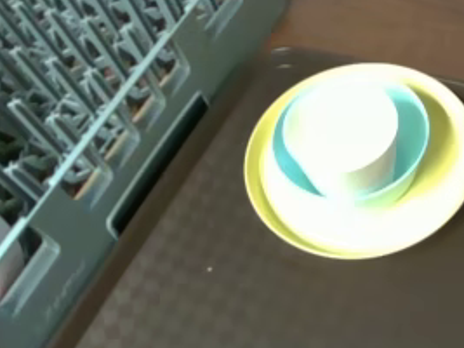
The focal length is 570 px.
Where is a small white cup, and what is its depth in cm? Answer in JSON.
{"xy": [343, 117], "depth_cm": 38.0}
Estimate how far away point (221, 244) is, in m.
0.45
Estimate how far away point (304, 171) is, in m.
0.38
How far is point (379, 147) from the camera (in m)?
0.36
